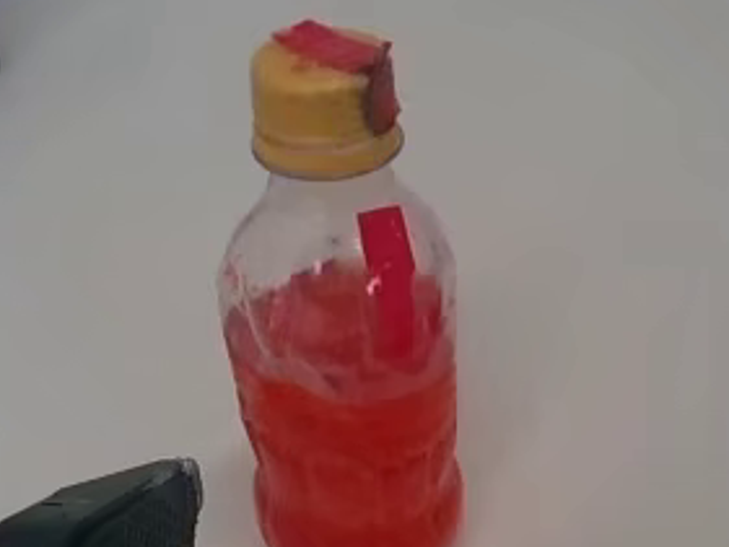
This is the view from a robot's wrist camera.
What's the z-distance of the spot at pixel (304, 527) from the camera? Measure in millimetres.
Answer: ~263 mm.
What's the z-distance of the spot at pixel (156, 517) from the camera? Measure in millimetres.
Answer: ~91 mm.
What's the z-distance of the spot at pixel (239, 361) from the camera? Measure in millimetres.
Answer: ~239 mm.
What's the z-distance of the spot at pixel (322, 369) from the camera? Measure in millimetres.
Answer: ~230 mm.
